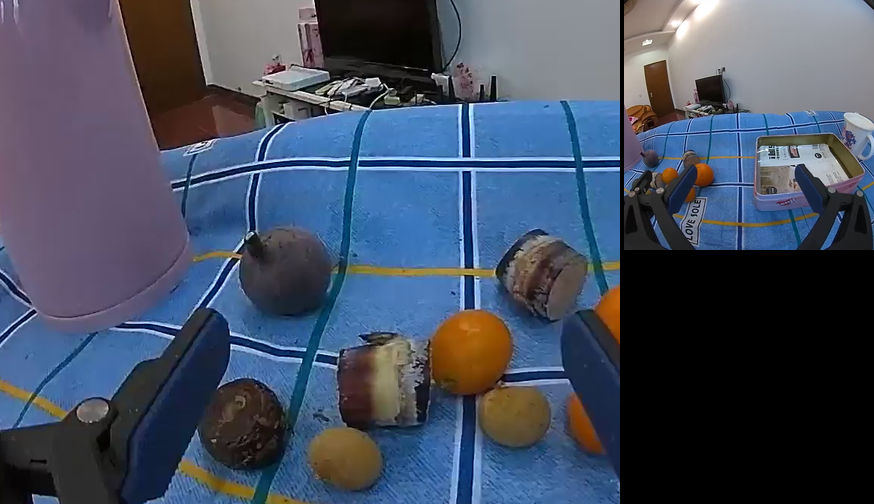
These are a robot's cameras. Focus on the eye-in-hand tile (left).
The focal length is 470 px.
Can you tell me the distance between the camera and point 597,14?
1.06 metres

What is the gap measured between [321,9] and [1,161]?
2092mm

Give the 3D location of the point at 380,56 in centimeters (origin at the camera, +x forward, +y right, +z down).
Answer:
(181.9, 28.1, -81.4)

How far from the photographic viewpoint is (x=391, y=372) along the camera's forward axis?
0.17m

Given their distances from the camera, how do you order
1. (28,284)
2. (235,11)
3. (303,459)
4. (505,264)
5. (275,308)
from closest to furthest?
(303,459), (505,264), (275,308), (28,284), (235,11)

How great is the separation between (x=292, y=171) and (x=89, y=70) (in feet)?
0.54

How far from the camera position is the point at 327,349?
23.5 cm

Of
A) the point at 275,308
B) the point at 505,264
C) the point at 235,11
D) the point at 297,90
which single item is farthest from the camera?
the point at 235,11

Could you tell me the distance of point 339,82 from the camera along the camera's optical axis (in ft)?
6.57

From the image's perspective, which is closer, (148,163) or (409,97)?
(148,163)

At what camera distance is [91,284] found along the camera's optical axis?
0.900ft

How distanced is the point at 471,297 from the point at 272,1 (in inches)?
116.17

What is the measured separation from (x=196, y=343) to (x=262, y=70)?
3.39 m

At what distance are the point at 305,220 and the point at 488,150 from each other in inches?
5.29

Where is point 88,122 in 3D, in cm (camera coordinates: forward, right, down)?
(24.3, -13.1, -6.9)

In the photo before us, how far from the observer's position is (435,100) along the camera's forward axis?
1503mm

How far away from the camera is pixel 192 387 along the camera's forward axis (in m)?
0.10

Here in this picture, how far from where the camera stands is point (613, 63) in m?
1.09

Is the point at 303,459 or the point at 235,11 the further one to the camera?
the point at 235,11

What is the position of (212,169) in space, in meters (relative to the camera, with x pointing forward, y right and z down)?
(0.382, -0.082, -0.067)

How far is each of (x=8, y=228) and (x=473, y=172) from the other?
31.0cm

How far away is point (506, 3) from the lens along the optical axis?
1.33m

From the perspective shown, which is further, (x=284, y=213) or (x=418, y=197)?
(x=284, y=213)
